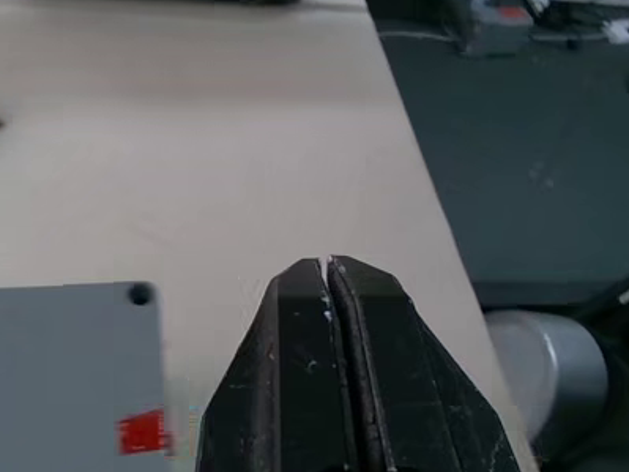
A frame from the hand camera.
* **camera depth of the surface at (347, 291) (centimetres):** 8
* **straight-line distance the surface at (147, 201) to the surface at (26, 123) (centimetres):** 7
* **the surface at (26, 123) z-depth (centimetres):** 27
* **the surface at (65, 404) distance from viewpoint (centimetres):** 14
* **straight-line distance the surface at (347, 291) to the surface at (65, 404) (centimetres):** 9
